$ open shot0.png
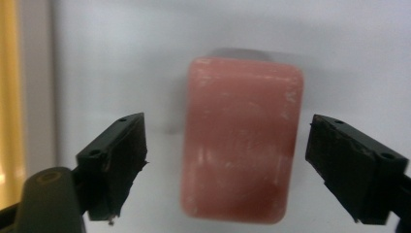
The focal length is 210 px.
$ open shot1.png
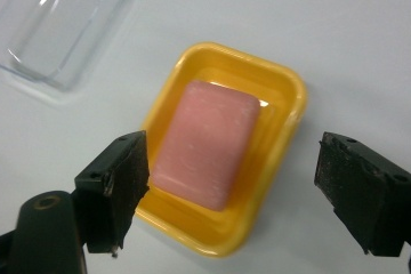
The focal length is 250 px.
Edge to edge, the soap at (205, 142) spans 49 millimetres.
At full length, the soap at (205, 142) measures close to 75 millimetres.
